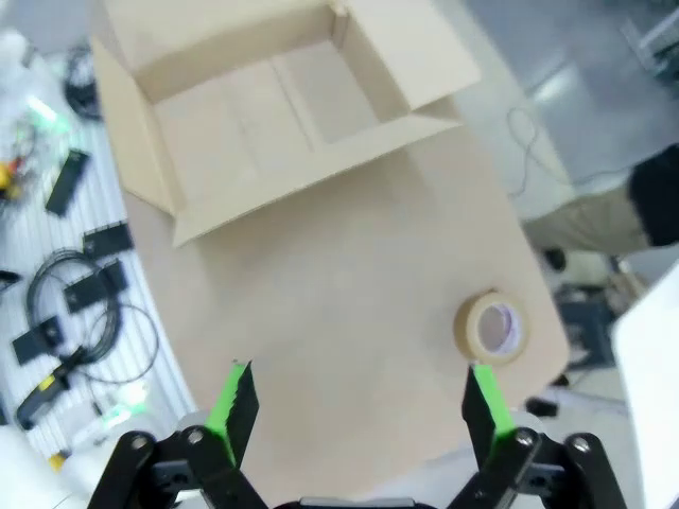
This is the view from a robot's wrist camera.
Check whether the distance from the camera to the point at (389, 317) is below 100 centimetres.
Yep
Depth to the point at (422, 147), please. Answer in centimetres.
Roughly 61.8 centimetres from the viewpoint.
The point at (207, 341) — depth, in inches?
Roughly 21.0 inches from the viewpoint.
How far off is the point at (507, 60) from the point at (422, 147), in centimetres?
Roughly 162.5 centimetres in a straight line.
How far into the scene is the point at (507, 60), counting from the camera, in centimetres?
The depth is 173.8 centimetres.
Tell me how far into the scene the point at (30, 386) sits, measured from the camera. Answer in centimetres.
The depth is 59.9 centimetres.
